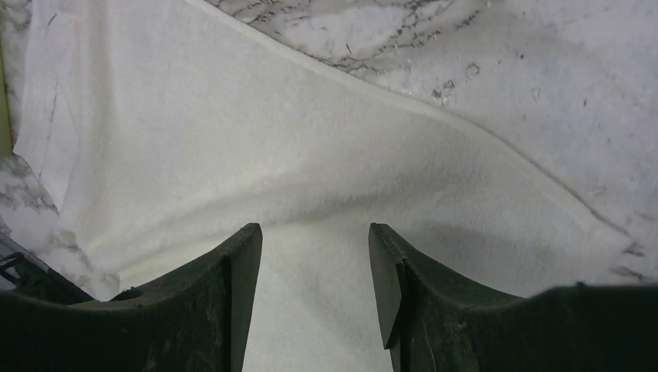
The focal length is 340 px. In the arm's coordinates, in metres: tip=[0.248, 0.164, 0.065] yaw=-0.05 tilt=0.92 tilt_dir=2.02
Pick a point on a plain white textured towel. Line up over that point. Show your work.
Plain white textured towel: at (197, 133)
Spot straight below the gripper: (366, 212)
Gap right in the picture ≈ -0.142 m
Gap up in the picture ≈ 0.049 m
Picture right, in the arm's axes = (cos(yaw), sin(yaw)) = (cos(-0.05), sin(-0.05)) = (0.999, -0.050)
Picture up, in the arm's axes = (-sin(yaw), cos(yaw)) = (0.050, 0.999)
Move = gap right · picture right + gap up · picture up = -0.142 · (0.999, -0.050) + 0.049 · (0.050, 0.999) = (-0.139, 0.056) m
Goal = tip + move = (0.248, 0.164) + (-0.139, 0.056) = (0.109, 0.220) m
Distance to move = √((-0.139)² + 0.056²) = 0.150 m
Already lined up (within 0.02 m)? 0.150 ≥ 0.02, so no
